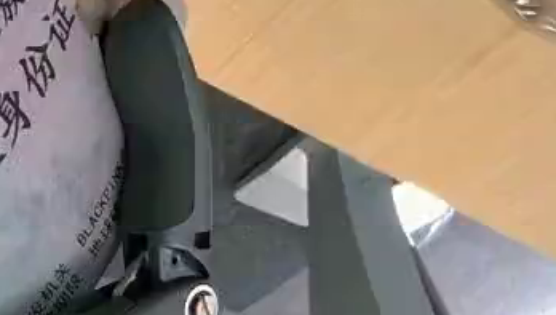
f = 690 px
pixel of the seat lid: no seat lid in this image
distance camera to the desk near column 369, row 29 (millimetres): 301
